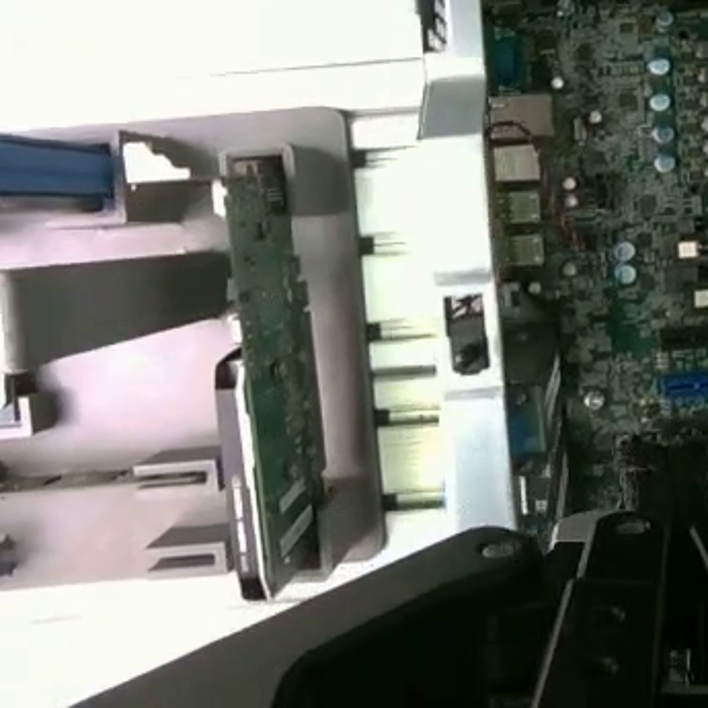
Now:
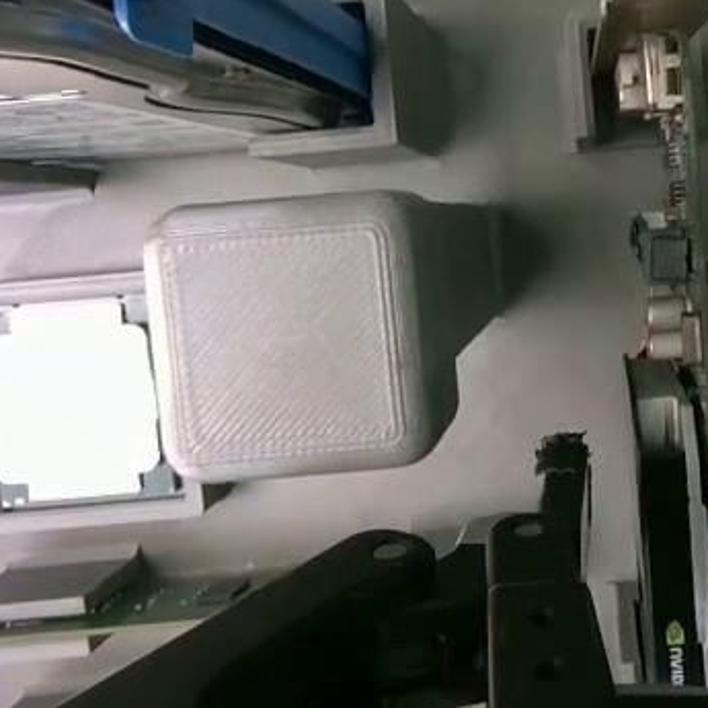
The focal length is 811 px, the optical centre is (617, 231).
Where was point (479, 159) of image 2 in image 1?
[203, 224]
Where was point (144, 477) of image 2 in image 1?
out of view
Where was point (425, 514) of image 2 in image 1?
[173, 438]
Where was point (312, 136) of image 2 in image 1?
[79, 218]
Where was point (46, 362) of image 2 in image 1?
out of view
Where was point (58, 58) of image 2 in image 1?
out of view
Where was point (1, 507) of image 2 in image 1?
out of view
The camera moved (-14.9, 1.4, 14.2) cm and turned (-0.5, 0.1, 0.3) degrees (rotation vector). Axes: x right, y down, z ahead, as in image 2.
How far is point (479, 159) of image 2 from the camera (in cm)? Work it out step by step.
Same point in image 1: (203, 224)
Lens distortion: small
With the camera's turn undone = (203, 224) rotated by (0.5, -0.1, -0.3) degrees = (201, 219)
Disparity in x = 201 - 479 = -278 px
Pixels from centre = 201 - 617 = -416 px
Depth = (focal length × move right - pixels from centre × move ahead) / disparity = (811 × (-14.9) - (-416) × 14.2) / (-278) = (-12083.9 - (-5907.2)) / (-278) = -6176.7 / (-278) = 22.2 cm
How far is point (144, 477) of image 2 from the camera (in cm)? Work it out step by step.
Same point in image 1: out of view, so can't triangulate
Depth ≈ 20.8 cm
